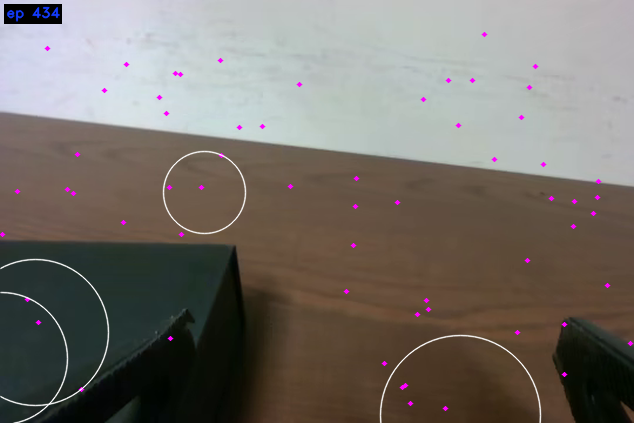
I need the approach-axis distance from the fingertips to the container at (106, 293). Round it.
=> 10 centimeters
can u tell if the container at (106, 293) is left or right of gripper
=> Left
